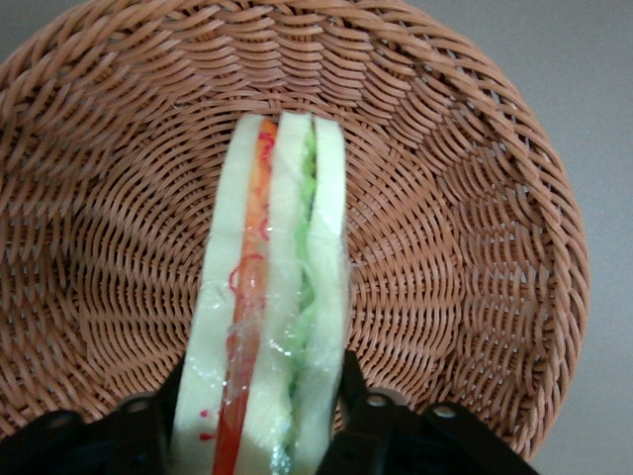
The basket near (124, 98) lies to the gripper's left.
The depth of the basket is 17.3 centimetres.
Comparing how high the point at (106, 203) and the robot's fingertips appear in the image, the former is higher.
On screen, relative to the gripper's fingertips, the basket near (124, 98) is higher.
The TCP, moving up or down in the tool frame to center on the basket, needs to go 11.5 centimetres up.
